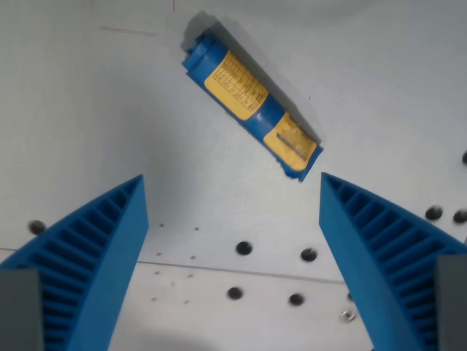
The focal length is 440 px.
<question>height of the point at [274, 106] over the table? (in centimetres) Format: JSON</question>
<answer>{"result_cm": 2.4}</answer>
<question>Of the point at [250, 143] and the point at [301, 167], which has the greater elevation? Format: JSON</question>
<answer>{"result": "point at [301, 167]"}</answer>
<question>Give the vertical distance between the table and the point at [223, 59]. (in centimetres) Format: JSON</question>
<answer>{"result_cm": 2.7}</answer>
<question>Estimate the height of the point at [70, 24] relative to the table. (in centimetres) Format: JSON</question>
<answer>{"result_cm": 0.0}</answer>
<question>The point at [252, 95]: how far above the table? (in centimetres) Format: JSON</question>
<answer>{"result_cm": 2.8}</answer>
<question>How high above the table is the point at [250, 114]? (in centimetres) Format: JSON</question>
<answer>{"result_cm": 2.7}</answer>
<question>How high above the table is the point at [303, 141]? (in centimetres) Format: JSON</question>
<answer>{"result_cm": 2.3}</answer>
